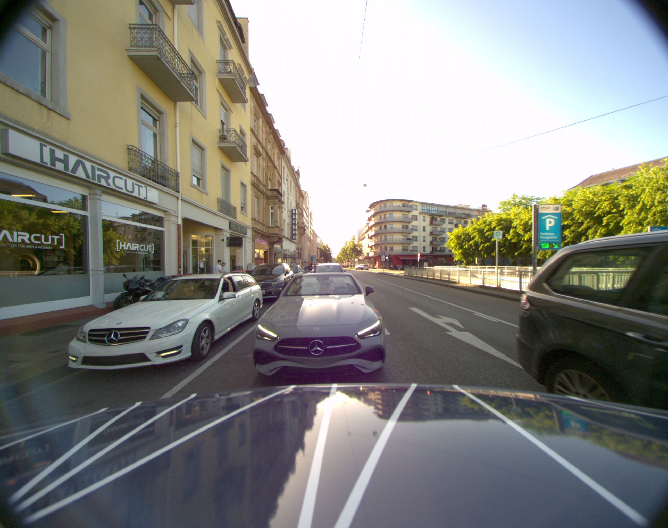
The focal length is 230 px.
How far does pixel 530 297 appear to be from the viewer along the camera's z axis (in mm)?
2723

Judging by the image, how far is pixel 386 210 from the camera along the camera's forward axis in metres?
60.3

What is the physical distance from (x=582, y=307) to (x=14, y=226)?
51.7 ft

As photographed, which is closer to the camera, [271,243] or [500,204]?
[271,243]

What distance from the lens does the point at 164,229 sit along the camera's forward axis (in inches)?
377

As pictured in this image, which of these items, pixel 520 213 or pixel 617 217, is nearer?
pixel 617 217

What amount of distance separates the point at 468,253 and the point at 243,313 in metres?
33.3

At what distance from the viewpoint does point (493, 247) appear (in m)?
28.5

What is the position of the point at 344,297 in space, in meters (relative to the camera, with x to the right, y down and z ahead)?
(0.21, 0.71, 5.47)

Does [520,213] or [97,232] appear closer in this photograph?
[97,232]

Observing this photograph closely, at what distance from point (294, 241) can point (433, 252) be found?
42.7 metres

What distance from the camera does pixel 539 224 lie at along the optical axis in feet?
33.5

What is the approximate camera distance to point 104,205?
711 cm

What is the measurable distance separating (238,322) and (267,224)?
64.2 feet

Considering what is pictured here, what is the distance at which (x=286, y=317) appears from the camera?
352cm

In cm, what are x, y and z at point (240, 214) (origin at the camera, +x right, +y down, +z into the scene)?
(-680, -376, 1682)

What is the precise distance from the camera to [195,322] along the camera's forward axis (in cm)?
397

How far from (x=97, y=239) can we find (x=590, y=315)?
1015 centimetres

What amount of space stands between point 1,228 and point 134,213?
5009mm

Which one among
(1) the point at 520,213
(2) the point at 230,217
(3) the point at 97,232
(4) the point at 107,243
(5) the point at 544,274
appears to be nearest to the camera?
(5) the point at 544,274

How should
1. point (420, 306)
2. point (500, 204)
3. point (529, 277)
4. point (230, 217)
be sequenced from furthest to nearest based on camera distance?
1. point (500, 204)
2. point (230, 217)
3. point (420, 306)
4. point (529, 277)

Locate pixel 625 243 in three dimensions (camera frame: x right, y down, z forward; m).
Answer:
(18.25, -1.44, 14.73)

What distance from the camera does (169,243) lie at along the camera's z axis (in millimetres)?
9673
